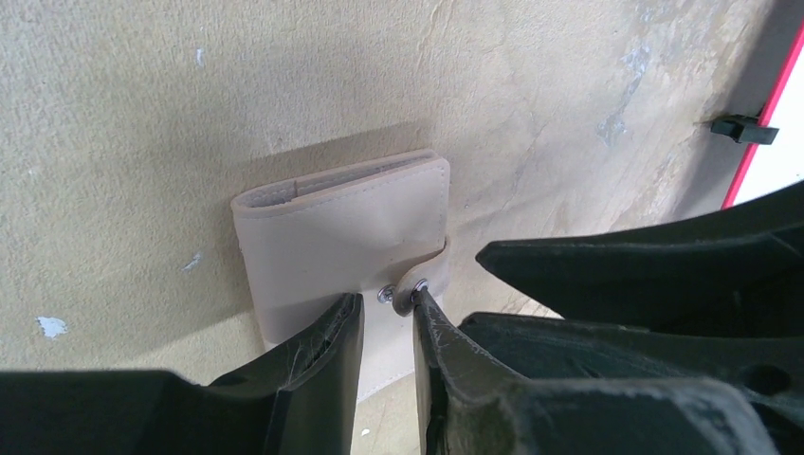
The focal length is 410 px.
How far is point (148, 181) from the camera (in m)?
0.105
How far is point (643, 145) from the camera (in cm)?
28.1
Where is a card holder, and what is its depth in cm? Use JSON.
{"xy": [341, 227], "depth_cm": 13.0}
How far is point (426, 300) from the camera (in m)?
0.128
